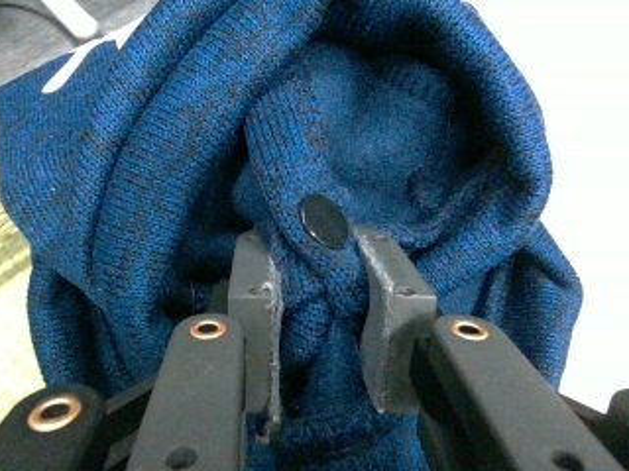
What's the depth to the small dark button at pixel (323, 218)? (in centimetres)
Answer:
9.2 cm
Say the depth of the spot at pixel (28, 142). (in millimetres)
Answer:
96 mm
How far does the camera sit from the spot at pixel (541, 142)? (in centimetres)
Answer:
9.8 cm
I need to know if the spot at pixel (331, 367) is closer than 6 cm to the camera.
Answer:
nope
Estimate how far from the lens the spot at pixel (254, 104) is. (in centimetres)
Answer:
9.0 cm
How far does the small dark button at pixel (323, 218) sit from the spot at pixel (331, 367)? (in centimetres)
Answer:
3.2 cm
